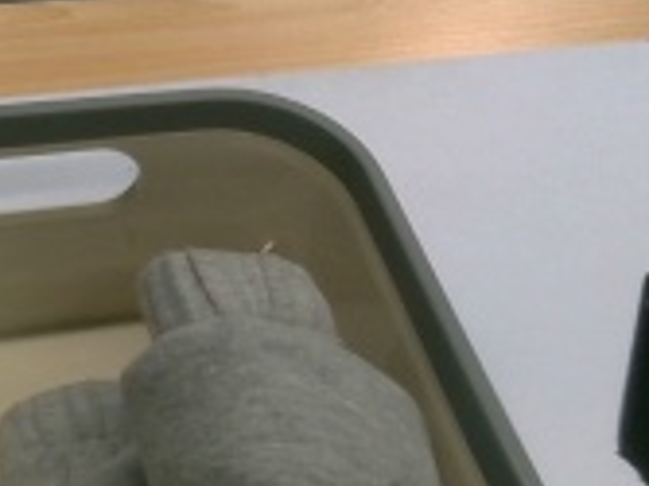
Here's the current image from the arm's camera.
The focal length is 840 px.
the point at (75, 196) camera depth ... 237 mm
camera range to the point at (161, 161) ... 227 mm
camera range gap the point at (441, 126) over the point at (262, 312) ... 206 mm
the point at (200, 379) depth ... 145 mm
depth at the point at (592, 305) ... 319 mm
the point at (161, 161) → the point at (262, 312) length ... 80 mm
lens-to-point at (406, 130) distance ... 365 mm
